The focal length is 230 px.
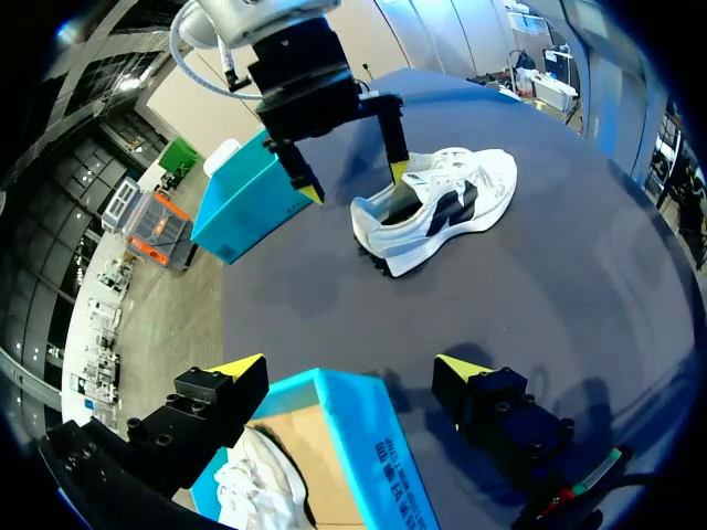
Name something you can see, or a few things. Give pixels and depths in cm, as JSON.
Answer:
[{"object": "shoe", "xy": [436, 203], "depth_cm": 27.0}, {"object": "wall", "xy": [365, 441], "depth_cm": 16.1}]

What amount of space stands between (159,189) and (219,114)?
17.275 ft

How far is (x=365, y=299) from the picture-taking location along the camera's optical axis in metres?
0.350

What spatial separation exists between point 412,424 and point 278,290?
0.338m

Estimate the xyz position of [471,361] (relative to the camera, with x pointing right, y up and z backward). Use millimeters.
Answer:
(145, -111, -242)

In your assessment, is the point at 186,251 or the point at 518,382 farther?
the point at 186,251

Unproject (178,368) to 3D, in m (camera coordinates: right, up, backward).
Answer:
(-1.873, -1.057, -1.846)

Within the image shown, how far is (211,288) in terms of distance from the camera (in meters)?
2.086

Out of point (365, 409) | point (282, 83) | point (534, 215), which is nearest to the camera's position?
point (282, 83)

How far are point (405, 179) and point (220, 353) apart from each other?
6.304ft

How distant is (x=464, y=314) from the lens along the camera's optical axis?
272 mm

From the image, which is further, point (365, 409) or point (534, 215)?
point (534, 215)

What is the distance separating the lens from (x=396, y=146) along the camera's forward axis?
204mm

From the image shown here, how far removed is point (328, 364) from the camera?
32.7 centimetres

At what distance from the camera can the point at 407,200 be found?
1.079 ft

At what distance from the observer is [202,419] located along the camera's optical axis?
4.9 centimetres

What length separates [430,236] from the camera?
0.305m

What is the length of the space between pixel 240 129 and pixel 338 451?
9.174ft
